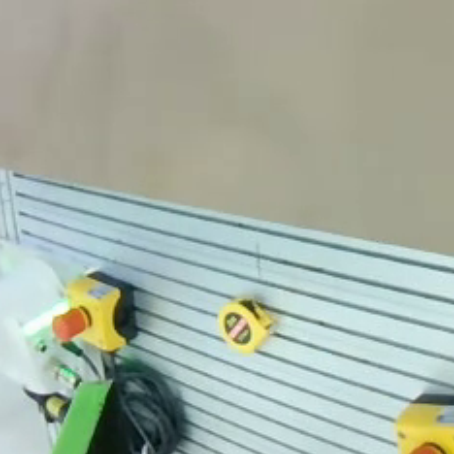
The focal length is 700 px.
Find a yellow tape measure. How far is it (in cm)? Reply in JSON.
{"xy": [247, 324], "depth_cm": 76.0}
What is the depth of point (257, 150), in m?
0.521
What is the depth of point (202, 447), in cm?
90.2
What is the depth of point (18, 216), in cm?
101.5
